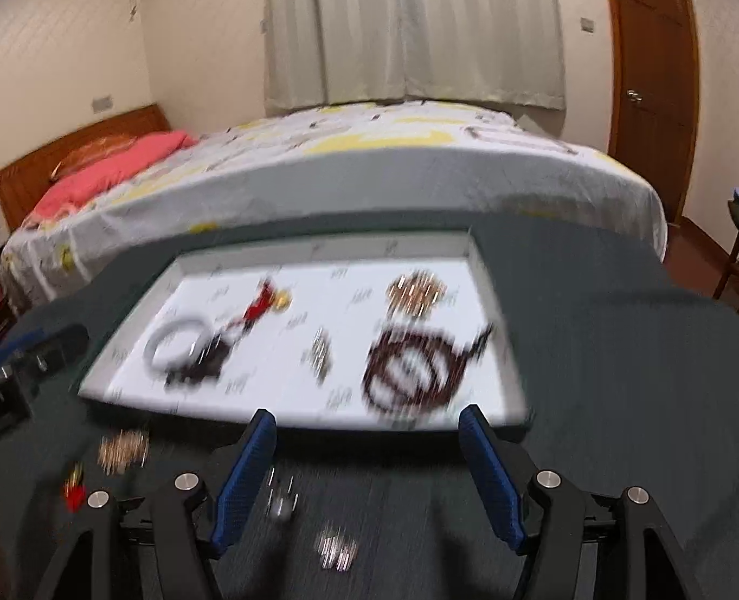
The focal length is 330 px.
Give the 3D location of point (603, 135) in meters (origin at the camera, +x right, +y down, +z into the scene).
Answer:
(1.425, -1.057, 1.483)

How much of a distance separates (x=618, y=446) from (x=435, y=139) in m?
0.525

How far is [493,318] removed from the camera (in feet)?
0.733

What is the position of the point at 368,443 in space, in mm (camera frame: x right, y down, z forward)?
(0, 71, 155)

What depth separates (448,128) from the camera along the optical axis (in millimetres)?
657

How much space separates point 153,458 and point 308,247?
24.0 cm

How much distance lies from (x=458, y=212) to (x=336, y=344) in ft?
1.038

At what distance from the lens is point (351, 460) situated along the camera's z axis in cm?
16.8

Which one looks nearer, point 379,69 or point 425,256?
point 425,256

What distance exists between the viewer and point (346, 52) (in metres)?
1.407

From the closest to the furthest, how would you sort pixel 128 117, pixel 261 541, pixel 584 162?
pixel 261 541 < pixel 584 162 < pixel 128 117

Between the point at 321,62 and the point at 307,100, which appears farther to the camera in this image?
the point at 307,100

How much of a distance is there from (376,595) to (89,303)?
1.664 feet

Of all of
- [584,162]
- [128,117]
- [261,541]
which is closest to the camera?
[261,541]

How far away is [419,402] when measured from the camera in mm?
190

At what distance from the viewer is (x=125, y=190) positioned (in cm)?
76.6

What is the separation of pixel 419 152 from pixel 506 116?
126.8cm

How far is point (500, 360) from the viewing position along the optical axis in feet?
0.666

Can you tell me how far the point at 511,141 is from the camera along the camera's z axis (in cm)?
53.2

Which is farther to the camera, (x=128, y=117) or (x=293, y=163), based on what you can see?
(x=128, y=117)

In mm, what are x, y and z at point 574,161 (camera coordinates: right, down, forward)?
(322, -227, 422)

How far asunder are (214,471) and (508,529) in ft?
0.251

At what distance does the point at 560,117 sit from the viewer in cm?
148.8
